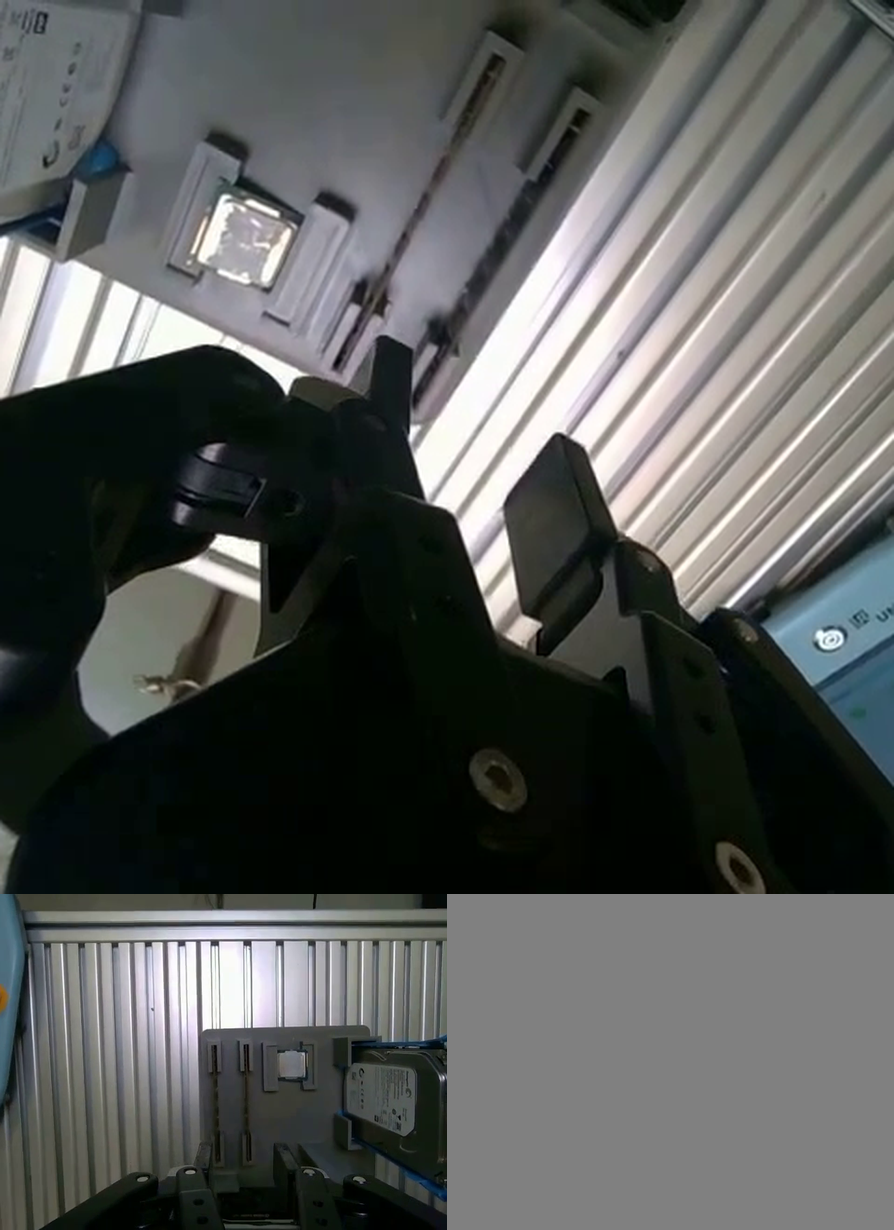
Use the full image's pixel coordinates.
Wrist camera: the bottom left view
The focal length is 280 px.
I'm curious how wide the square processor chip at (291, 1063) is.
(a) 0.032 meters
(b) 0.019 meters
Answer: (a)
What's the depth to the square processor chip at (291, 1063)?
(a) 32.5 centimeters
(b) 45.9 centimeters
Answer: (a)
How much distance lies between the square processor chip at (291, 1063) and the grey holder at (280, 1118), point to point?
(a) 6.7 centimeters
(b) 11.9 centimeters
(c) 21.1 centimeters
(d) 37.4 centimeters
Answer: (a)
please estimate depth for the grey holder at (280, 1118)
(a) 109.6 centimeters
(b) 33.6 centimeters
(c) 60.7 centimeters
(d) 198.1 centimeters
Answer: (b)
